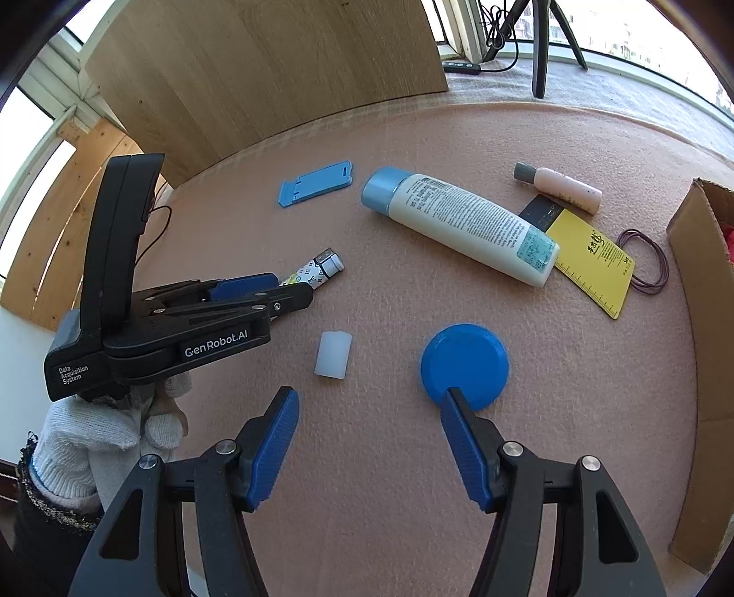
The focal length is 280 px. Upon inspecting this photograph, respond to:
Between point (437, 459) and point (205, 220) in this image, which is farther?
point (205, 220)

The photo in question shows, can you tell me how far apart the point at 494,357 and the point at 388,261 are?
0.101m

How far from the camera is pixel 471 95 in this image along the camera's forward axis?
0.240 meters

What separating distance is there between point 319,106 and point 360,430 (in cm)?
38.7

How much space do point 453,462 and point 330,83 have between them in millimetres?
416

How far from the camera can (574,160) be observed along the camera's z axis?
0.557 ft

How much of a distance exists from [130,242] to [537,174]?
0.823ft

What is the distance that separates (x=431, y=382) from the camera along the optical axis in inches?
5.86

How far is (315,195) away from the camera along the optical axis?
252 millimetres

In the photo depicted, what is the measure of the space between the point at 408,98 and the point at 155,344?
367 millimetres

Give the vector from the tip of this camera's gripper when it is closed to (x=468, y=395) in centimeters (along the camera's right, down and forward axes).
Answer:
(5.2, 0.4, 1.0)

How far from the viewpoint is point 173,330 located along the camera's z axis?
101mm

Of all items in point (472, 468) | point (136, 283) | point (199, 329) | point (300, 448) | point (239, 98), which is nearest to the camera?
point (472, 468)

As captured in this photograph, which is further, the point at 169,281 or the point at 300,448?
the point at 169,281

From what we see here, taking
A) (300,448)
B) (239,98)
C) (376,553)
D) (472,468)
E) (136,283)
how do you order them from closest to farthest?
(472,468) < (376,553) < (300,448) < (239,98) < (136,283)

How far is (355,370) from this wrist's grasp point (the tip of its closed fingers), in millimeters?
53

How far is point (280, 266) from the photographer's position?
0.236 metres

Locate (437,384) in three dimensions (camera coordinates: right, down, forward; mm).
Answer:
(37, 35, 147)

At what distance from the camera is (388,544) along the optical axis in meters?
0.134

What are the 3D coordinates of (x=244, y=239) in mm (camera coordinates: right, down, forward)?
(-132, -85, 273)

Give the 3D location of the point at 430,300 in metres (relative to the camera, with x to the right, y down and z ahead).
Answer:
(0.039, -0.012, 0.179)

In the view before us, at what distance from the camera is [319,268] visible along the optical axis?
20.6 cm

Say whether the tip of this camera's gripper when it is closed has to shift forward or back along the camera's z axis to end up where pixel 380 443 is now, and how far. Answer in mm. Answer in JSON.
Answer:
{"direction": "forward", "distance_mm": 30}

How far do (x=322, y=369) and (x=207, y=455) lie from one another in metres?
0.113

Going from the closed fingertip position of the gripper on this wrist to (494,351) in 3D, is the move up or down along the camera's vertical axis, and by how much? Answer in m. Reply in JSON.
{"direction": "up", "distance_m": 0.019}

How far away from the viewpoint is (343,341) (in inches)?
7.14
